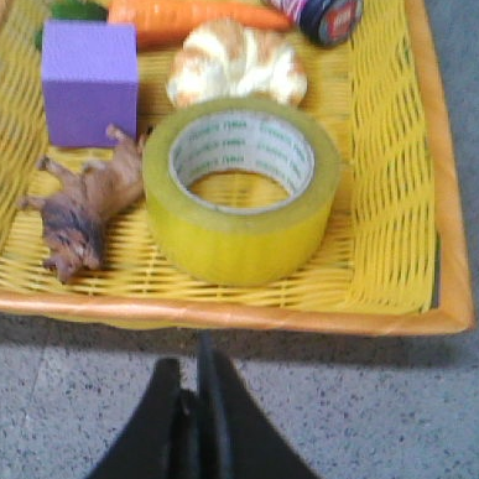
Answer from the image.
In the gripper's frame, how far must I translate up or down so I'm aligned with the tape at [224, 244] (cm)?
down 4.4
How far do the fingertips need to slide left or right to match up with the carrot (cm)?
left 2.0
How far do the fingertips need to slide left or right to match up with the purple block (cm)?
left 6.5
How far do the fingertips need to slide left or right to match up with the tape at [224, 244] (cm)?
right 1.7
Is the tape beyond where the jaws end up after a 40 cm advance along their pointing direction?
no
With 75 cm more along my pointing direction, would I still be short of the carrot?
no
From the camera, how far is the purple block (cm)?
39.0
